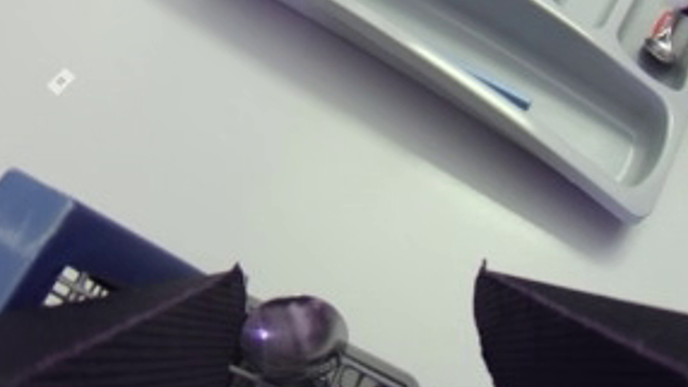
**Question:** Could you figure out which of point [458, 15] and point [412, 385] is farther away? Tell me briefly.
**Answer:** Point [458, 15].

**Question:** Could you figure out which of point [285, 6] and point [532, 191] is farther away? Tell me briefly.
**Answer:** Point [285, 6].

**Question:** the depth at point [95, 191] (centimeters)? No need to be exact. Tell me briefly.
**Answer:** It's roughly 30 cm from the lens.

